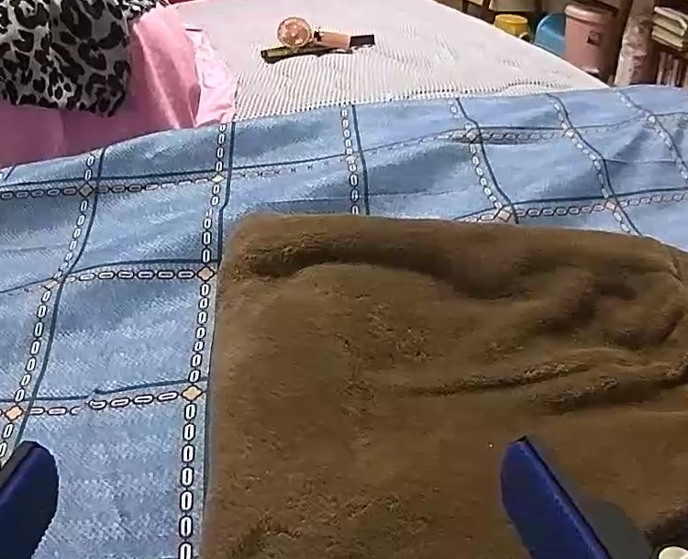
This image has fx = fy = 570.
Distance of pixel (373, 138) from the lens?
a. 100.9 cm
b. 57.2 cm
b.
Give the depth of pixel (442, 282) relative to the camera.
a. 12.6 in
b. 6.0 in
a.
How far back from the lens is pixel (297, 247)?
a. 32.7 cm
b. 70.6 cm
a.
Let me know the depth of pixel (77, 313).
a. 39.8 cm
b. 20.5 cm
a.
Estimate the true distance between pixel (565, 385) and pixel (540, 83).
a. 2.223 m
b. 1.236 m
b.
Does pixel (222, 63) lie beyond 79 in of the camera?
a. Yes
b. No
b.
